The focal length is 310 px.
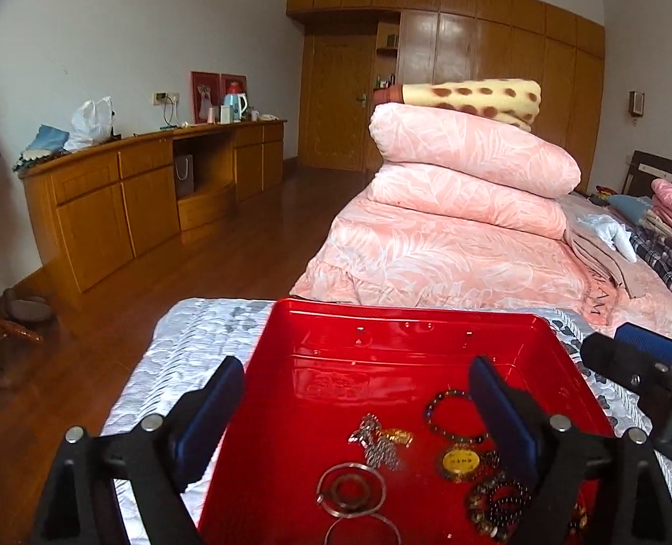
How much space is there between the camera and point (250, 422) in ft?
0.58

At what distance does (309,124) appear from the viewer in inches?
147.50

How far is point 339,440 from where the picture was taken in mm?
210

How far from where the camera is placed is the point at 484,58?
2.33 meters

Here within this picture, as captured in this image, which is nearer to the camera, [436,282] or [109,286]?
[436,282]

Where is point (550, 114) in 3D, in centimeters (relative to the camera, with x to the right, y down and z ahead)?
(219.2, -167.7, 234.2)

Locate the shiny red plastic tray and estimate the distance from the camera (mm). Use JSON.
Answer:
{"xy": [404, 346], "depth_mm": 272}

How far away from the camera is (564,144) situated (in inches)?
95.21

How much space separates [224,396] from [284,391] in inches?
6.50

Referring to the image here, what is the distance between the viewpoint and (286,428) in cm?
21.8

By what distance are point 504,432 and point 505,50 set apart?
11.681ft

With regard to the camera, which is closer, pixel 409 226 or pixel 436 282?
pixel 436 282

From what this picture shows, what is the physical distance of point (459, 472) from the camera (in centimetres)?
17.4

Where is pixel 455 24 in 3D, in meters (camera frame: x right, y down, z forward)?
(1.168, -2.573, 2.245)

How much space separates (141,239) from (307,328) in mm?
1504

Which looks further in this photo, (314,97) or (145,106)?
(314,97)

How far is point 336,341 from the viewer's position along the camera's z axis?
27.3 centimetres

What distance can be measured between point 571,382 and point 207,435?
250 mm
